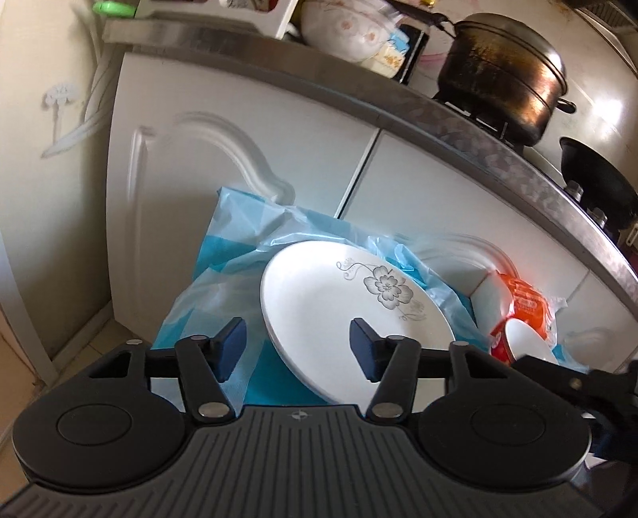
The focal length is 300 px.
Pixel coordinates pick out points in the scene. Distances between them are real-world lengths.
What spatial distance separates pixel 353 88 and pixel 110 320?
26.60 inches

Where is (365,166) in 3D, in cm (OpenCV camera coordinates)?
(6.1, -9.4, 31.5)

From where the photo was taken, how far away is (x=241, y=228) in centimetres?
23.9

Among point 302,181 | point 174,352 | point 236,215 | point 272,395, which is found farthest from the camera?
point 302,181

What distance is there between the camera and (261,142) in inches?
12.39

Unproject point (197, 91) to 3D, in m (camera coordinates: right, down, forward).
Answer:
(-0.132, -0.189, 0.293)

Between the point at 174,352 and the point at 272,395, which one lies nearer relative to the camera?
the point at 174,352

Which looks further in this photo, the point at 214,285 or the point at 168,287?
the point at 168,287

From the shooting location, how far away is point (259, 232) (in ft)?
0.795

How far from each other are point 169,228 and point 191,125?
15.4 cm

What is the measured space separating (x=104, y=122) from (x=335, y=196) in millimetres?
381

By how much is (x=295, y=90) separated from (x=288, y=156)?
3.01 inches

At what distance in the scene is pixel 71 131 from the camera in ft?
0.984

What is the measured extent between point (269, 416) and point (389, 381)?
0.109 feet

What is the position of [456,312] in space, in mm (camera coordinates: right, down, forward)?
(172, 71, 311)

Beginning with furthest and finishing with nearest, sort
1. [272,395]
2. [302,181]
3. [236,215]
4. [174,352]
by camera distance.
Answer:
1. [302,181]
2. [236,215]
3. [272,395]
4. [174,352]

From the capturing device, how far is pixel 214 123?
1.018 feet

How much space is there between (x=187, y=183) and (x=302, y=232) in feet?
0.623

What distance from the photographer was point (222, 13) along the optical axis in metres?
0.229

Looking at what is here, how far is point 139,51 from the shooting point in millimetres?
268

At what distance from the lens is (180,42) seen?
0.810ft

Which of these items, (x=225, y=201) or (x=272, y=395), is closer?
(x=272, y=395)

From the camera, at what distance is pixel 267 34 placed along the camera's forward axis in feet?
0.789
